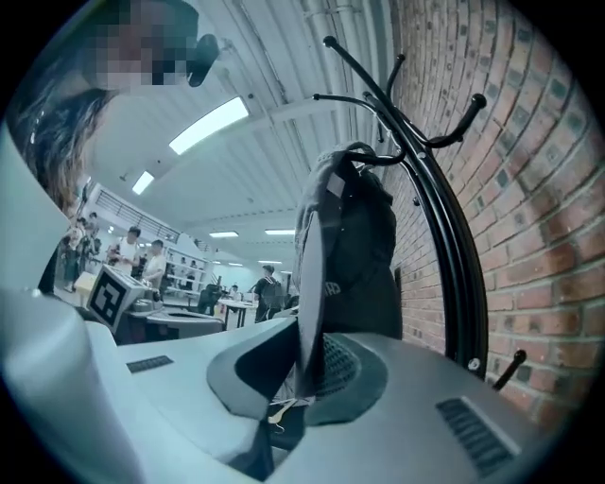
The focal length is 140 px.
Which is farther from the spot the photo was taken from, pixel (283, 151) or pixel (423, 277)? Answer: Pixel (283, 151)
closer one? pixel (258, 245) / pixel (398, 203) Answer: Pixel (398, 203)
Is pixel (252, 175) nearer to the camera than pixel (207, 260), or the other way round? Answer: Pixel (252, 175)
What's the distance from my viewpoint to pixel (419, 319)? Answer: 2.1ft
